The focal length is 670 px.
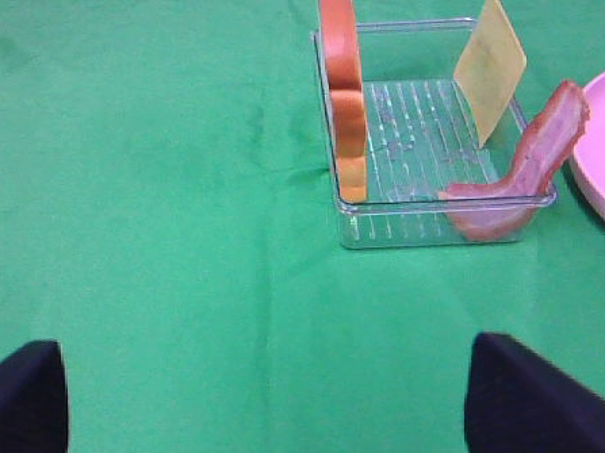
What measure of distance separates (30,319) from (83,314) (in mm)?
32

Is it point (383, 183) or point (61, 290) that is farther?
point (383, 183)

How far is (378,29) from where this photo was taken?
0.529 metres

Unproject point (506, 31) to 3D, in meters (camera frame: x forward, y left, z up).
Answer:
(0.464, -0.139, 0.133)

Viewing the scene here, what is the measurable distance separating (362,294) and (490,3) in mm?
231

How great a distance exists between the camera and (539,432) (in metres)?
0.097

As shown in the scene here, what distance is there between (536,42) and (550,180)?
226 mm

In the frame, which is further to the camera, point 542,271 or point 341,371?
point 542,271

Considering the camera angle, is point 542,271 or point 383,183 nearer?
point 542,271

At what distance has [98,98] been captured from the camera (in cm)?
53.9

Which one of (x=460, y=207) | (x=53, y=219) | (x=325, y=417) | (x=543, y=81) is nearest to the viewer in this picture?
(x=325, y=417)

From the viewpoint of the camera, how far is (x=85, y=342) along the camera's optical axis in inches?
15.71

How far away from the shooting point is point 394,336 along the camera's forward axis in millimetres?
408

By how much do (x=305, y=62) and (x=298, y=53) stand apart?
0.047 feet

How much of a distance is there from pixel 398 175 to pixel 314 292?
12.1 cm

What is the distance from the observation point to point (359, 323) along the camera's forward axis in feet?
1.354

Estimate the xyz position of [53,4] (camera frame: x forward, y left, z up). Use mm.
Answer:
(621, 237, 211)

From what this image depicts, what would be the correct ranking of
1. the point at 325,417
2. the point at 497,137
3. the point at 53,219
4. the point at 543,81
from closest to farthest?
the point at 325,417
the point at 53,219
the point at 497,137
the point at 543,81

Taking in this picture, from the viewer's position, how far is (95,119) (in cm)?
52.2

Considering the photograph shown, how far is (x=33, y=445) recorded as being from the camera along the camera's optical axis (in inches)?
4.04

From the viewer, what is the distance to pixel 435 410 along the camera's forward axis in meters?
0.380

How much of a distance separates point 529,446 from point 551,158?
0.345 metres

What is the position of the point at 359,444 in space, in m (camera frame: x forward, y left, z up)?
(0.367, -0.030, -0.117)
